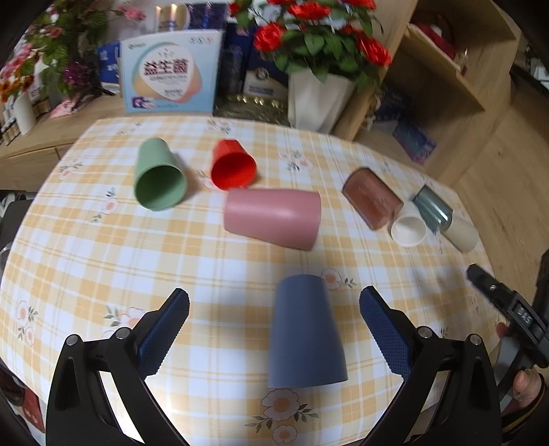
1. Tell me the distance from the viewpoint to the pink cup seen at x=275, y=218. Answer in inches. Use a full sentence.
The estimated depth of the pink cup seen at x=275, y=218 from the camera is 8.8 in.
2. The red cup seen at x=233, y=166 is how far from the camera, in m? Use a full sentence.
The red cup seen at x=233, y=166 is at a depth of 0.313 m.
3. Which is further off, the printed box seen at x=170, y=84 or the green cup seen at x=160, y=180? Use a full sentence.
Of the printed box seen at x=170, y=84 and the green cup seen at x=160, y=180, the more distant from the viewpoint is the printed box.
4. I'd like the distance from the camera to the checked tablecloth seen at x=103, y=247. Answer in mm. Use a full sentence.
The camera is separated from the checked tablecloth seen at x=103, y=247 by 205 mm.
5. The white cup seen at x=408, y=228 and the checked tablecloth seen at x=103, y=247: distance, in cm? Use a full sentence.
Between the white cup seen at x=408, y=228 and the checked tablecloth seen at x=103, y=247, the distance is 46.9 cm.
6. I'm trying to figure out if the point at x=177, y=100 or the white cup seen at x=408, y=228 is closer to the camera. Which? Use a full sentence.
Of the two, the point at x=177, y=100 and the white cup seen at x=408, y=228, the one nearest the camera is the white cup seen at x=408, y=228.
